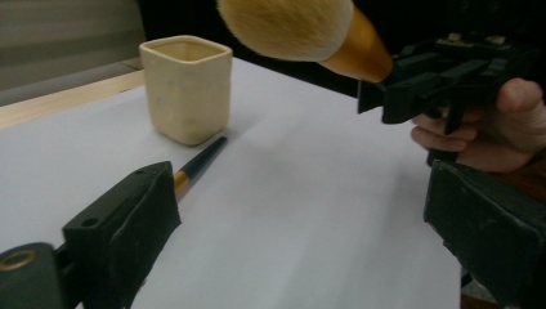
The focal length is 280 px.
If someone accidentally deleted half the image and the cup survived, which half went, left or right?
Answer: right
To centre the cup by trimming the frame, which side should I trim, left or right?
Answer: right
